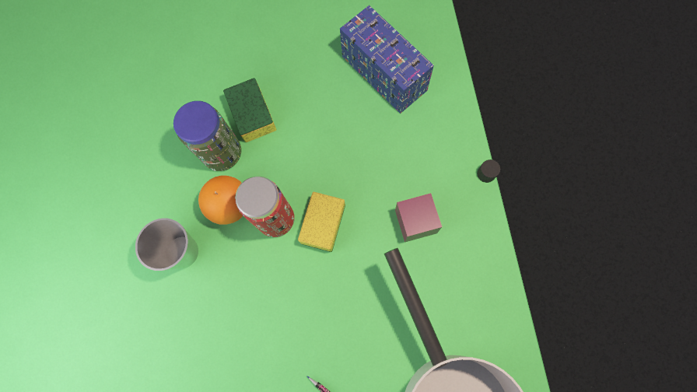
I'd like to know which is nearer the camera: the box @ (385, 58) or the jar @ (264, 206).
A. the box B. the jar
B.
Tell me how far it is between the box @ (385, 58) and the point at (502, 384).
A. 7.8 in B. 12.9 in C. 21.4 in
C.
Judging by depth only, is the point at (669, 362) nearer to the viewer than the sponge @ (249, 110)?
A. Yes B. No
B.
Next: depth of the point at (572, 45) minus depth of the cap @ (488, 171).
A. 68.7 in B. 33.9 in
B.
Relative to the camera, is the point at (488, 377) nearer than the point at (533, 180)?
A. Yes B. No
A.
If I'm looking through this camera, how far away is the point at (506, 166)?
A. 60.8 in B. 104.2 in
A.
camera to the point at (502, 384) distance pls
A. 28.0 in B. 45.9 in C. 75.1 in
A.
